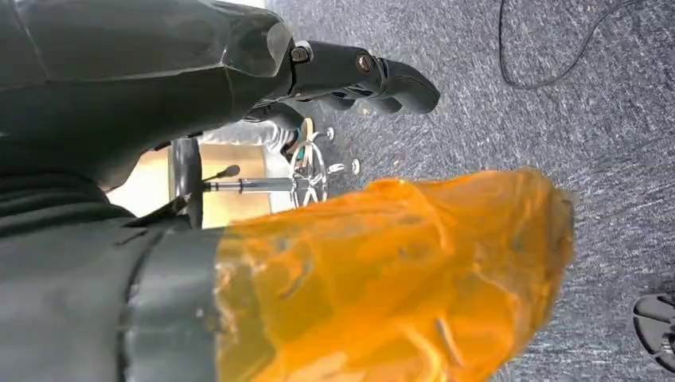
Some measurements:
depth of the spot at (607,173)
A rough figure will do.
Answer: Approx. 43 cm
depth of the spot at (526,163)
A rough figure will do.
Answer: Approx. 52 cm
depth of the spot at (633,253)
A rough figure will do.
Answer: Approx. 41 cm
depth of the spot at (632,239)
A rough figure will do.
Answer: Approx. 41 cm
